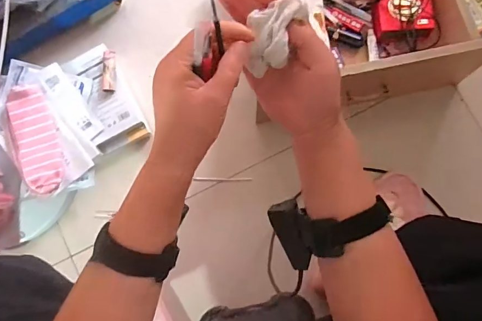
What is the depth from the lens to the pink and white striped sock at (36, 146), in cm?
67.7
